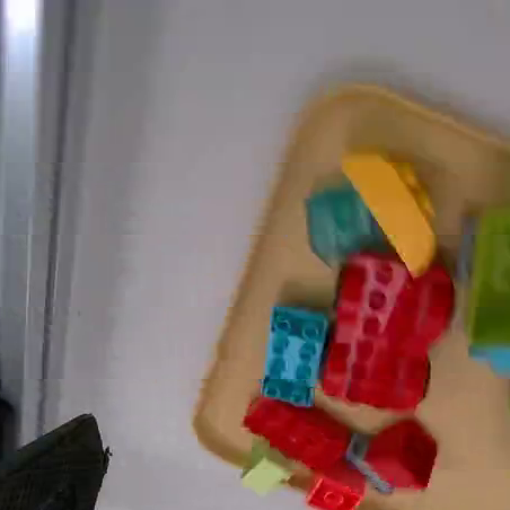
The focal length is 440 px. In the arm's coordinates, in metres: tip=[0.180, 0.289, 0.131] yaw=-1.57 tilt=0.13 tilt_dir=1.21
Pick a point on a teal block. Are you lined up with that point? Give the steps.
Teal block: at (343, 223)
Going straight down, the gripper lands at: (350, 232)
Error right in the image ≈ -0.003 m
Error up in the image ≈ 0.005 m
Image right, in the arm's axes = (cos(yaw), sin(yaw)) = (cos(-1.57), sin(-1.57)) = (0.001, -1.000)
Image up, in the arm's axes = (-sin(yaw), cos(yaw)) = (1.000, 0.001)
Move = error right × image right + error up × image up = -0.003 × (0.001, -1.000) + 0.005 × (1.000, 0.001) = (0.005, 0.003) m
Target = tip + move = (0.180, 0.289) + (0.005, 0.003) = (0.185, 0.292) m
Distance to move = √(0.005² + 0.003²) = 0.006 m
Lined up (within 0.02 m)? 0.006 < 0.02, so yes
